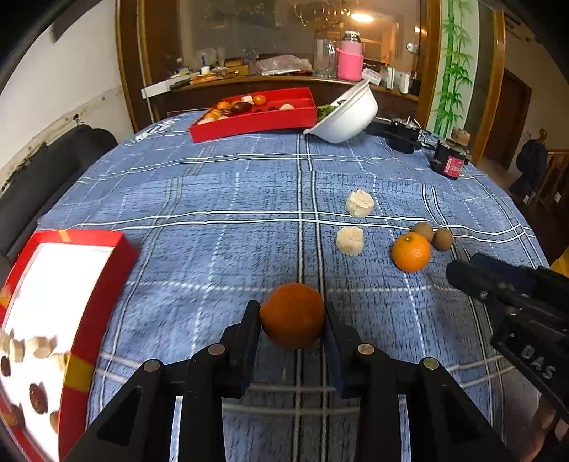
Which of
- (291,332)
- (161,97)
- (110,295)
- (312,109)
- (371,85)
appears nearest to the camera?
(291,332)

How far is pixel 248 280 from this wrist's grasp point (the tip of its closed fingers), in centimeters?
4.1

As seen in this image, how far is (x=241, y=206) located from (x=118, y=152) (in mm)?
424

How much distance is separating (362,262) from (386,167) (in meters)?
0.18

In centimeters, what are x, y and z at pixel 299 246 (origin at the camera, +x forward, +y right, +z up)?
(17.9, 1.1, 0.5)

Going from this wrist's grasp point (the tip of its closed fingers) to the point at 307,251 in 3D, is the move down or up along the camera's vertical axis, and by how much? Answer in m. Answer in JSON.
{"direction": "up", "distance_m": 0.035}

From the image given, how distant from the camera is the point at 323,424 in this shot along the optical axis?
93mm

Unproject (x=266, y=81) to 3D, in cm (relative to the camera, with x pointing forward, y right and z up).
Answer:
(56.4, -6.3, 56.7)

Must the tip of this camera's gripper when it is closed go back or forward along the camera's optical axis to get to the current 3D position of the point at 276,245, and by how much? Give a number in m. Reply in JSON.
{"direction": "forward", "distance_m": 0.049}

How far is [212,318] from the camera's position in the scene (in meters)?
0.14

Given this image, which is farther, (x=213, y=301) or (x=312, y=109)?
(x=312, y=109)

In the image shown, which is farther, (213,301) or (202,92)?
(202,92)

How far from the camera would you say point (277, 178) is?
235 mm

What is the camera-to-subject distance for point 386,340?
12.5 cm

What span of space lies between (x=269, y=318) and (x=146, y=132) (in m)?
0.59

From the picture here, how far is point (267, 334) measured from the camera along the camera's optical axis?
0.10 meters

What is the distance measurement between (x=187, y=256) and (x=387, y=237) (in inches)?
6.99

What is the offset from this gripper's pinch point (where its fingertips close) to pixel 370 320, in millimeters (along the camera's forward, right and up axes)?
(5, 58, -11)

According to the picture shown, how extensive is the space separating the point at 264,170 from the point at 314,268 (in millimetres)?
157

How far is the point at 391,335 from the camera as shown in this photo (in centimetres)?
12.7

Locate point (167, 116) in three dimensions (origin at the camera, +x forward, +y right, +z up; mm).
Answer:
(813, -585, 676)

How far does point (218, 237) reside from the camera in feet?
0.61

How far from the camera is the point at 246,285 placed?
6.08 inches

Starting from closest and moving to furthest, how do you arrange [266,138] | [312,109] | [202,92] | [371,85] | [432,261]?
1. [432,261]
2. [312,109]
3. [266,138]
4. [371,85]
5. [202,92]

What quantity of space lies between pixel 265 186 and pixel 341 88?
22.17 inches

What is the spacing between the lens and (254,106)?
455 millimetres

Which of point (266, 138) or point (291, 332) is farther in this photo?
point (266, 138)
